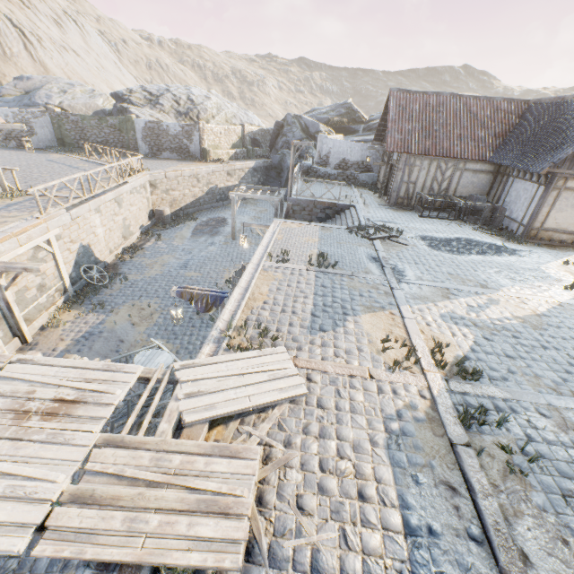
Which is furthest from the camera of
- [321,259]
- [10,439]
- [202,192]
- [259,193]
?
[202,192]

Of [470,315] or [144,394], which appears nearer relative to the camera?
[144,394]

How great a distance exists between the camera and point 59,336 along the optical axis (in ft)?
33.3

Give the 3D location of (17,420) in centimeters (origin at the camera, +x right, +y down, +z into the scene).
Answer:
(-354, 175, 377)

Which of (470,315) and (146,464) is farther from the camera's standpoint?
(470,315)

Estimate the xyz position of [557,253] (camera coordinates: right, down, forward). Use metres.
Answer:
(11.56, -1.44, 12.27)

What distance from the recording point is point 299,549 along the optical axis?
10.2 ft

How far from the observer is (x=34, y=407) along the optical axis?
397 cm

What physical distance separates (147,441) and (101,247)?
44.9ft

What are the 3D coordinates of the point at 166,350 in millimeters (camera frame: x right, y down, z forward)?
(-3298, 1729, 7848)

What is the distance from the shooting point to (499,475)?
3947mm

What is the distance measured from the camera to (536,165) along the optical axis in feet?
39.1

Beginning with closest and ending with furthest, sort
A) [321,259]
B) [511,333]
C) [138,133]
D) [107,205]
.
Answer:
1. [511,333]
2. [321,259]
3. [107,205]
4. [138,133]

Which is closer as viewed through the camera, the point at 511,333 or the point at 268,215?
the point at 511,333

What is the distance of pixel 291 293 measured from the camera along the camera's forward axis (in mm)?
7648

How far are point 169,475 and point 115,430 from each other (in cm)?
403

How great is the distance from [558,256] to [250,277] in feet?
42.5

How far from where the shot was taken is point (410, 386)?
521cm

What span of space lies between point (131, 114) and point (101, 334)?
25.9m

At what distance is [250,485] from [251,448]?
0.42 meters

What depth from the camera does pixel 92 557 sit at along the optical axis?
270 centimetres

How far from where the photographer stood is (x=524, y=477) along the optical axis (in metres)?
3.95

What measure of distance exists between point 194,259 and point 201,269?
4.37 ft
